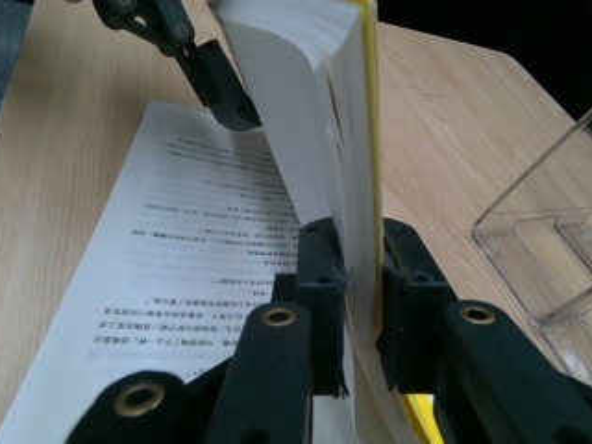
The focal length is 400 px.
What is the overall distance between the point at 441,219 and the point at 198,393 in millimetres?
262

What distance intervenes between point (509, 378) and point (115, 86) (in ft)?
0.990

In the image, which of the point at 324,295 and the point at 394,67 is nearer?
the point at 324,295

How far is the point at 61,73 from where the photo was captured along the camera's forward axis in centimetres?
27.8

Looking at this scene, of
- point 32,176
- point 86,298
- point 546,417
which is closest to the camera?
point 546,417

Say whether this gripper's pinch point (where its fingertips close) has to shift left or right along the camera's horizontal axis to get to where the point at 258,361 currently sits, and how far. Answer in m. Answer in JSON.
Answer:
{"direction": "left", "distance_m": 0.022}

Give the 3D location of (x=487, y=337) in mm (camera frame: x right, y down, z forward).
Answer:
(31, 18, 62)

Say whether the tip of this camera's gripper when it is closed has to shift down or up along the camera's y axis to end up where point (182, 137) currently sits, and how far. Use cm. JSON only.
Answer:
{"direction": "up", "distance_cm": 6.2}

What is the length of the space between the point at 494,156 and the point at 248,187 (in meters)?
0.256

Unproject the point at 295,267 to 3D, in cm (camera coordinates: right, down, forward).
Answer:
(0.0, 2.6, 22.9)

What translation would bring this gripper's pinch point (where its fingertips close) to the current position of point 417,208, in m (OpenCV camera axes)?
(0.074, -0.017, 0.183)

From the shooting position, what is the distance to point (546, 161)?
0.236m

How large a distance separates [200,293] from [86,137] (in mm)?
124

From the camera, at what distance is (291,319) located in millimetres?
70

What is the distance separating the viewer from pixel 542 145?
427 millimetres

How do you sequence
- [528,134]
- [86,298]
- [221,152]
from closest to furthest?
1. [86,298]
2. [221,152]
3. [528,134]

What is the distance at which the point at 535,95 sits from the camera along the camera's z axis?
518 mm

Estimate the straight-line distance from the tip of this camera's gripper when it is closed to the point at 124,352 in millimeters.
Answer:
120

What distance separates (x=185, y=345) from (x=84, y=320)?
0.044m

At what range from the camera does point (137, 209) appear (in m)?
0.225

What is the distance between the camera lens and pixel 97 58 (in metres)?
0.299

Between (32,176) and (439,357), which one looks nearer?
(439,357)

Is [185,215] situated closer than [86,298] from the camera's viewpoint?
No

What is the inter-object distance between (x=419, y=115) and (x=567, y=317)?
22.2 centimetres

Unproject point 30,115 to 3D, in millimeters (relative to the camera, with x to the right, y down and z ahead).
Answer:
(-156, -63, 246)

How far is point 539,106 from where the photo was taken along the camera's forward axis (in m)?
0.495

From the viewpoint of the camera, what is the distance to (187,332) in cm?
18.9
